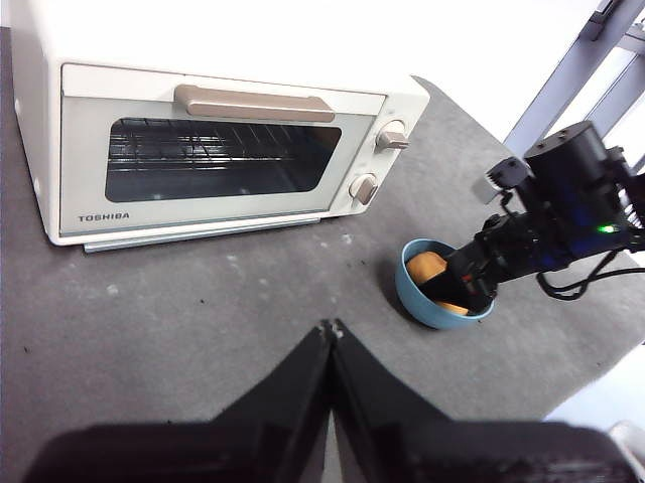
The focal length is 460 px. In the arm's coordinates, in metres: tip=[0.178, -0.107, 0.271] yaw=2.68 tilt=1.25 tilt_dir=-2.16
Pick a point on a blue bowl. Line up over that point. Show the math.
Blue bowl: pixel (418, 303)
Where the gripper would land: below the image
Offset right in the image ≈ 0.188 m
Offset up in the image ≈ 0.269 m
Image right, in the arm's axes = (cos(yaw), sin(yaw)) = (cos(2.68), sin(2.68)) = (-0.895, 0.445)
Image up, in the arm's axes = (-sin(yaw), cos(yaw)) = (-0.445, -0.895)
Move = offset right × image right + offset up × image up = 0.188 × (-0.895, 0.445) + 0.269 × (-0.445, -0.895) = (-0.288, -0.157) m
Goal = tip + move = (0.178, -0.107) + (-0.288, -0.157) = (-0.110, -0.264) m
Distance to move = √((-0.288)² + (-0.157)²) = 0.328 m
Already lined up (within 0.02 m)? 0.328 ≥ 0.02, so no
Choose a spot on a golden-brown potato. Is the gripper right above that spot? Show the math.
Golden-brown potato: pixel (428, 268)
Where the gripper would land: below the image
Offset right in the image ≈ 0.199 m
Offset up in the image ≈ 0.314 m
Image right, in the arm's axes = (cos(yaw), sin(yaw)) = (cos(2.68), sin(2.68)) = (-0.895, 0.445)
Image up, in the arm's axes = (-sin(yaw), cos(yaw)) = (-0.445, -0.895)
Move = offset right × image right + offset up × image up = 0.199 × (-0.895, 0.445) + 0.314 × (-0.445, -0.895) = (-0.318, -0.192) m
Goal = tip + move = (0.178, -0.107) + (-0.318, -0.192) = (-0.140, -0.299) m
Distance to move = √((-0.318)² + (-0.192)²) = 0.371 m
Lined up (within 0.02 m)? 0.371 ≥ 0.02, so no
